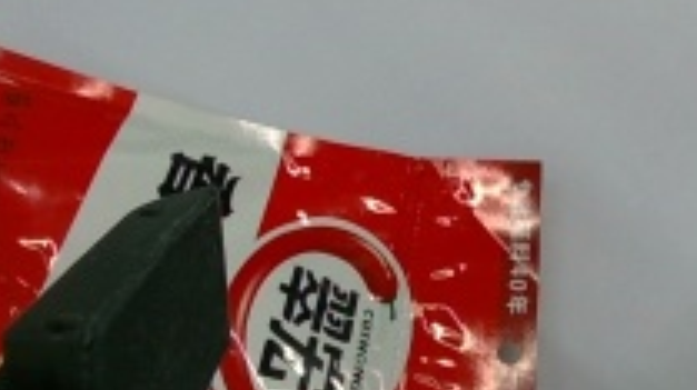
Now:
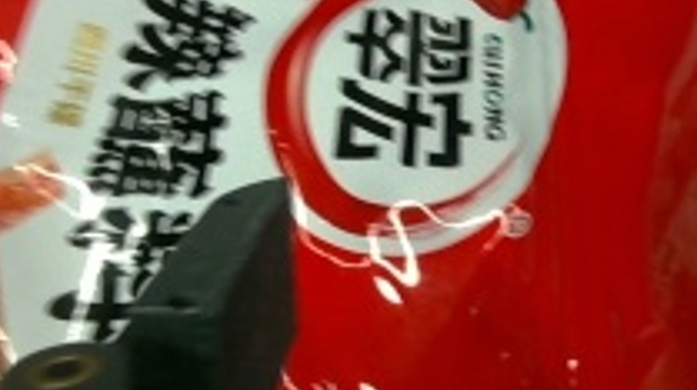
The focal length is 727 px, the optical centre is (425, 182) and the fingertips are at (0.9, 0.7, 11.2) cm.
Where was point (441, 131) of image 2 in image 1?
[325, 374]
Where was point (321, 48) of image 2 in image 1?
[262, 287]
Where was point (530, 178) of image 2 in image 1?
out of view
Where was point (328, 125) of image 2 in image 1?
[258, 348]
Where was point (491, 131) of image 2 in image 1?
[354, 384]
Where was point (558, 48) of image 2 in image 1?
[406, 336]
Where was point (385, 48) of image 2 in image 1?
[302, 301]
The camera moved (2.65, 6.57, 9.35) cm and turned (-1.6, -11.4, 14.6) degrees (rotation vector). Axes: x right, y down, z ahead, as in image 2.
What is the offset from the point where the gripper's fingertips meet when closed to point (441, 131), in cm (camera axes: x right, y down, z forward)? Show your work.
Same point in image 1: (325, 374)
Lens distortion: small
With the camera's turn undone = (325, 374) rotated by (1.6, 11.4, -14.6) degrees = (518, 353)
Disparity in y = 353 - 131 = 222 px
Pixels from centre = 353 - 182 = 171 px
Depth = (focal length × move down - pixels from centre × move ahead) / disparity = (727 × 6.57 - 171 × 9.35) / 222 = (4776.39 - 1598.85) / 222 = 3177.54 / 222 = 14.3 cm
Right of the camera = (x - centre x) × depth / focal length = (441 - 425) × 14.3 / 727 = 0.3 cm
Down from the camera = (y - centre y) × depth / focal length = (131 - 182) × 14.3 / 727 = -1.0 cm
Offset = (right, down, depth) - fingertips = (0.3, -1.0, 14.3) - (0.9, 0.7, 11.2) = (-0.6, -1.7, 3.1) cm
Between the fingers? no
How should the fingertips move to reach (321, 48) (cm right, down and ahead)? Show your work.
Same point in image 1: (262, 287)
Lens distortion: small
With the camera's turn undone = (262, 287) rotated by (1.6, 11.4, -14.6) degrees = (436, 283)
Disparity in y = 283 - 48 = 235 px
Pixels from centre = 283 - 182 = 101 px
Depth = (focal length × move down - pixels from centre × move ahead) / disparity = (727 × 6.57 - 101 × 9.35) / 235 = (4776.39 - 944.35) / 235 = 3832.04 / 235 = 16.3 cm
Right of the camera = (x - centre x) × depth / focal length = (321 - 425) × 16.3 / 727 = -2.3 cm
Down from the camera = (y - centre y) × depth / focal length = (48 - 182) × 16.3 / 727 = -3.0 cm
Offset = (right, down, depth) - fingertips = (-2.3, -3.0, 16.3) - (0.9, 0.7, 11.2) = (-3.2, -3.7, 5.1) cm
Between the fingers? no
